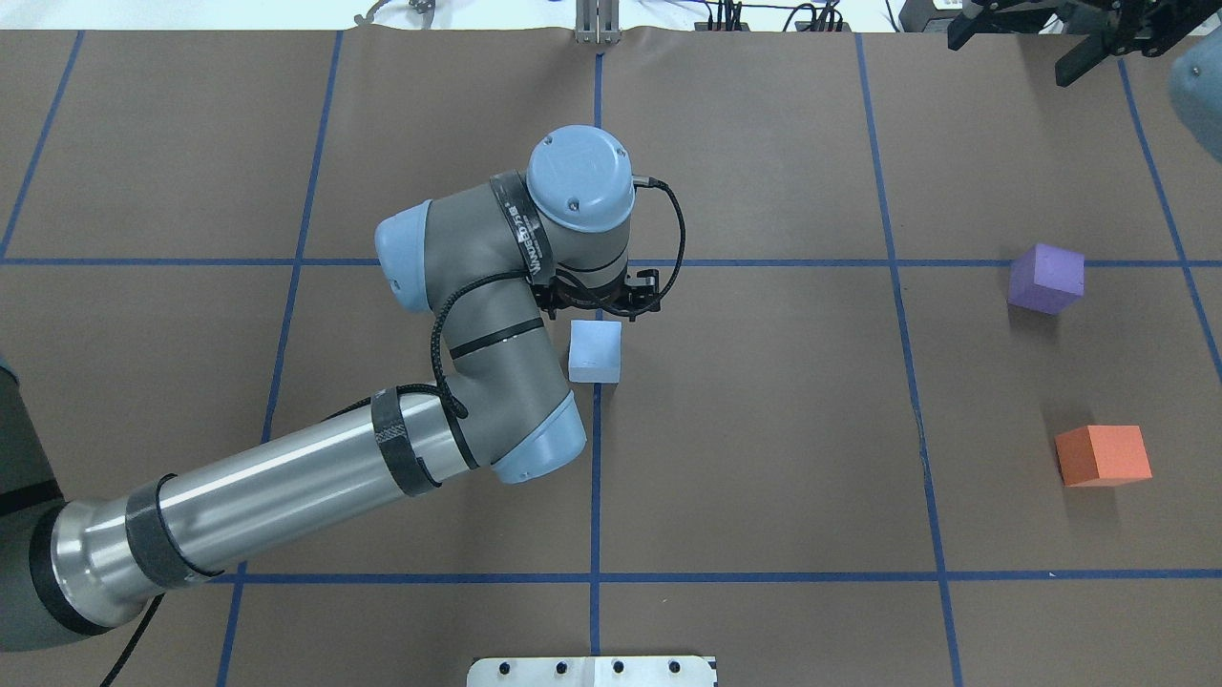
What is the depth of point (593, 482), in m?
0.79
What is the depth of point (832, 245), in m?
0.91
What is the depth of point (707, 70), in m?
1.02
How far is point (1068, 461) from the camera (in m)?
0.80
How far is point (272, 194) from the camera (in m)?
0.93
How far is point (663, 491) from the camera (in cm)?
79.2
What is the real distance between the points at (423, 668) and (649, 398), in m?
0.39
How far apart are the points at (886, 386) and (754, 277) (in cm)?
21.8
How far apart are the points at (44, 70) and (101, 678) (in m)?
0.87
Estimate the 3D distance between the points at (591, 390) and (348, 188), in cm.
45.2
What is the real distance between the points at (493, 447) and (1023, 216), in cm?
83.8
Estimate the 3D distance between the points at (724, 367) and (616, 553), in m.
0.27
